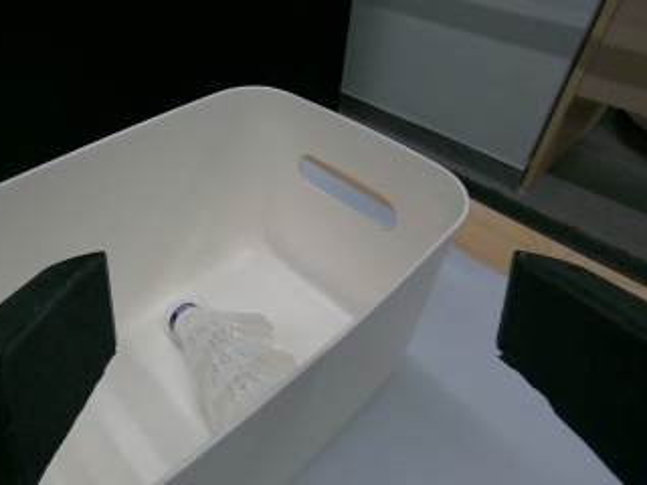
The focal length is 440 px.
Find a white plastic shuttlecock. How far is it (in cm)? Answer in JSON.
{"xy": [241, 366], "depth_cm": 26.1}
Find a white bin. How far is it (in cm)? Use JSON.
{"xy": [187, 197], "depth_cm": 31.8}
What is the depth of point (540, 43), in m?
1.128
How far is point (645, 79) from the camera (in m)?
1.041
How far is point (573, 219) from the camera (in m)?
1.288
